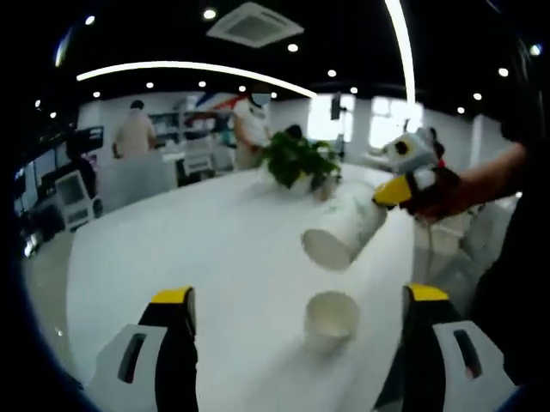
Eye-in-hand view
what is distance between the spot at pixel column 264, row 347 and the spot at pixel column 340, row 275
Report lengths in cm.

24.7 cm.

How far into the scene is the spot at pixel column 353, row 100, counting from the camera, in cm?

445.4 cm.

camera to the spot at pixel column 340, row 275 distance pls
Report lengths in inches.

16.2 in.

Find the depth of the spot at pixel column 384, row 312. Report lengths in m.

0.302 m.

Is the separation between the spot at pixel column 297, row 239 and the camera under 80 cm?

Yes.

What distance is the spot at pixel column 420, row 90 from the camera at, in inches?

115.0 in.

